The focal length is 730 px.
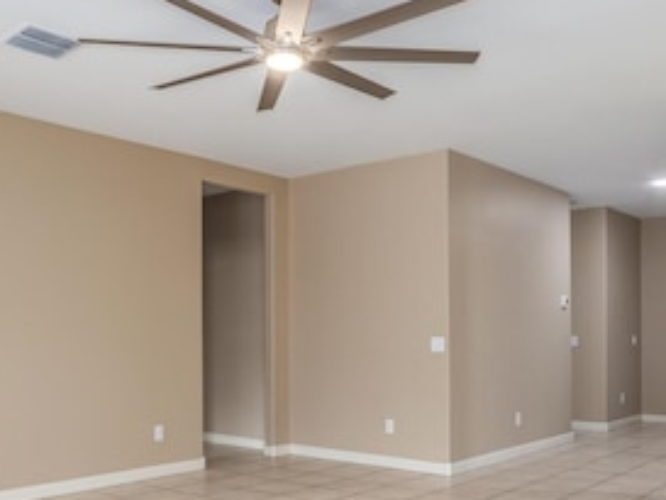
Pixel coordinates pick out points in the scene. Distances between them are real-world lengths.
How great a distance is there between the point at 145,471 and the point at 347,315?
7.28ft

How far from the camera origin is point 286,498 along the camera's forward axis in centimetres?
494

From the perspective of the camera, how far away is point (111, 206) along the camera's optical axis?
5.53 m

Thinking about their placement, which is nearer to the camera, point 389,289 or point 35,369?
point 35,369

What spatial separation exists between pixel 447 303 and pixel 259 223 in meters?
2.25

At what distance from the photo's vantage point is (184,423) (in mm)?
5923

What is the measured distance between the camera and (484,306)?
6.37 m

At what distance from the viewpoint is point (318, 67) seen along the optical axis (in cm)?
339

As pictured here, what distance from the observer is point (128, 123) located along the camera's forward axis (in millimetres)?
5217

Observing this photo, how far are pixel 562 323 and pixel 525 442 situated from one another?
57.1 inches

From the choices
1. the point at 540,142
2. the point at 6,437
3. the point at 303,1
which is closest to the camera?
the point at 303,1

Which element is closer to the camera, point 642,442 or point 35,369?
point 35,369

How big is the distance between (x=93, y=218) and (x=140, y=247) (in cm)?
46

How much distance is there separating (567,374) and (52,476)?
521 cm

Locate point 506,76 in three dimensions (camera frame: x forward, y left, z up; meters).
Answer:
(4.42, -0.99, 0.98)

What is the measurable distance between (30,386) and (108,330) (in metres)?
0.74

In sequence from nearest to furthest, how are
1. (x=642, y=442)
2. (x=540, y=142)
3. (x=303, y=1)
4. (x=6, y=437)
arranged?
(x=303, y=1) < (x=6, y=437) < (x=540, y=142) < (x=642, y=442)

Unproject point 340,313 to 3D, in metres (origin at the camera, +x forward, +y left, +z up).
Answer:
(6.58, -0.05, -0.59)

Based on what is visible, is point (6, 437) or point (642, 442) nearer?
point (6, 437)

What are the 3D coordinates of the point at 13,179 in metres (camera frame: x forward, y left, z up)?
(4.94, 2.19, 0.47)

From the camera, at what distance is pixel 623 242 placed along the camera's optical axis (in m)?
9.22

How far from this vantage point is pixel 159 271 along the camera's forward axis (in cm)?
585

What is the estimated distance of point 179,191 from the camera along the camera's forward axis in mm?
6055
